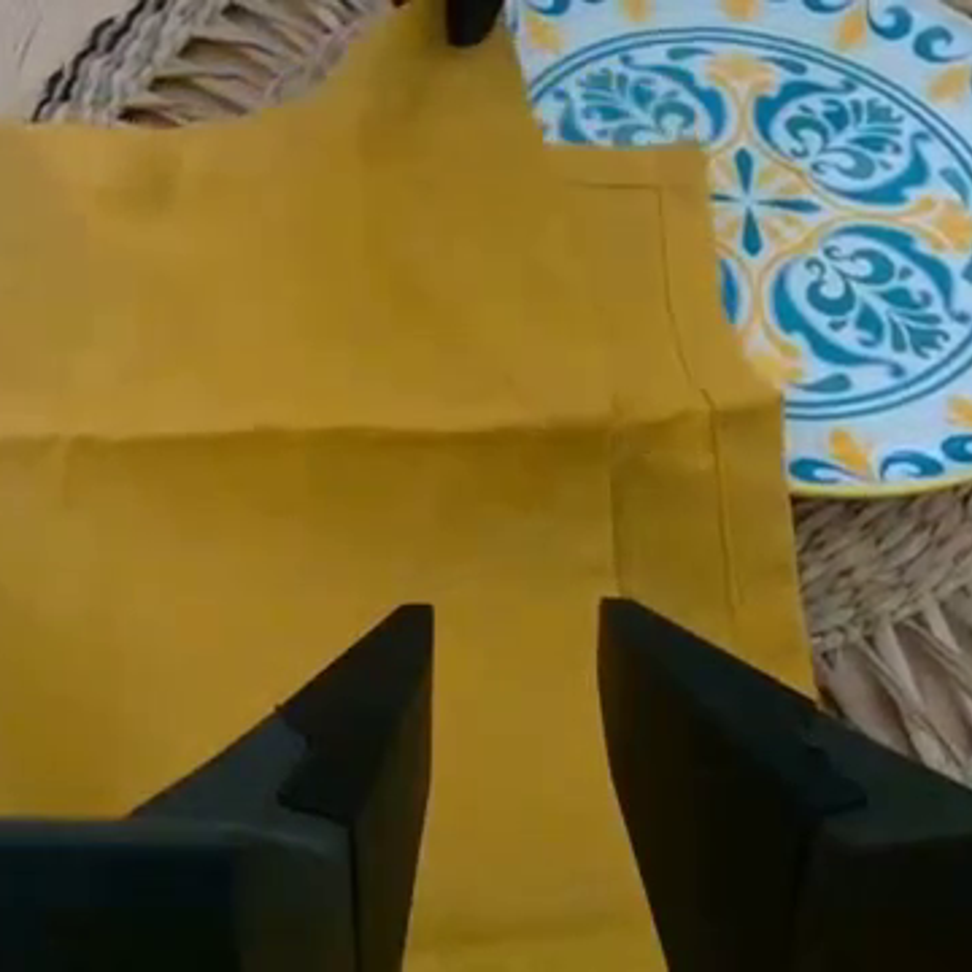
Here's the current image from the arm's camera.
Is the cloth at pixel (287, 368) to the right of the plate at pixel (935, 252) or to the left of it, in the image? -> Left.
In this image, which way should the gripper move vertically to get closer to the plate at pixel (935, 252)? Answer up or down. -> Up.
